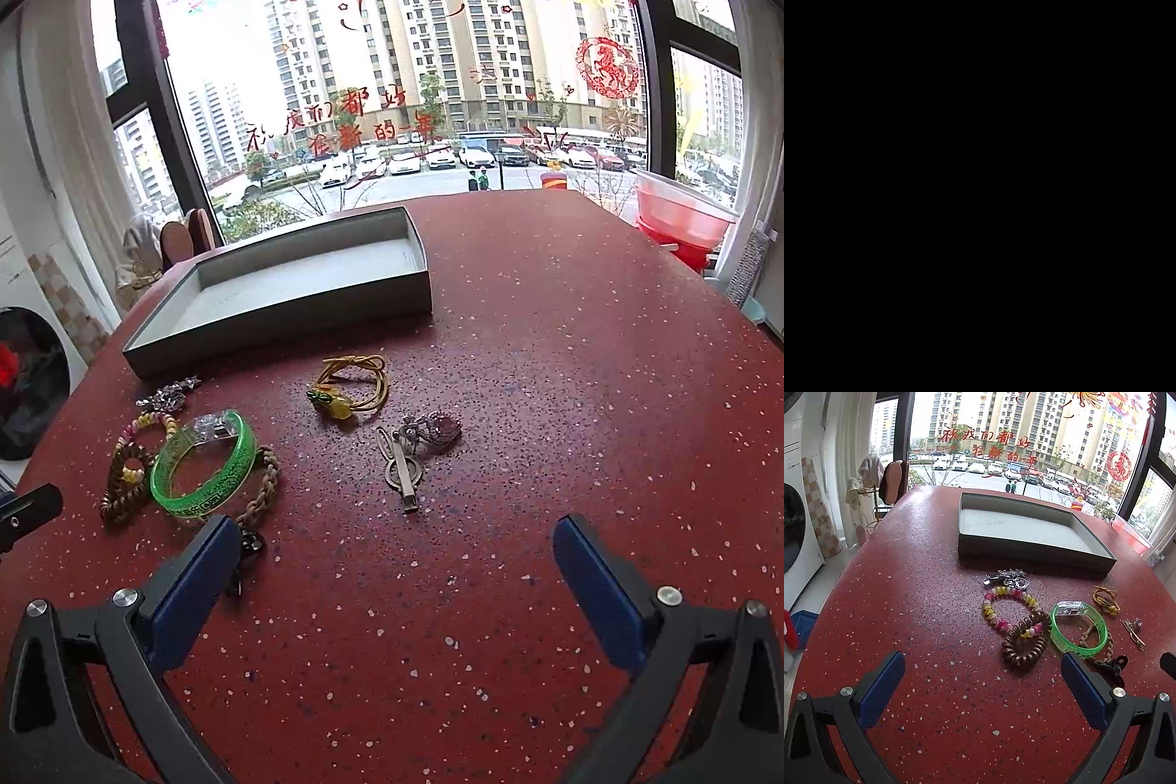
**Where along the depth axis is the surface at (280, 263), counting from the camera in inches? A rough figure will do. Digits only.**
17

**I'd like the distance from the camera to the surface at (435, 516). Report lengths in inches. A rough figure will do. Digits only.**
6

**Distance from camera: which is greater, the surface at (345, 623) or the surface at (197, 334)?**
surface at (197, 334)

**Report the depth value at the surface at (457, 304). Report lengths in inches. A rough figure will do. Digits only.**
11

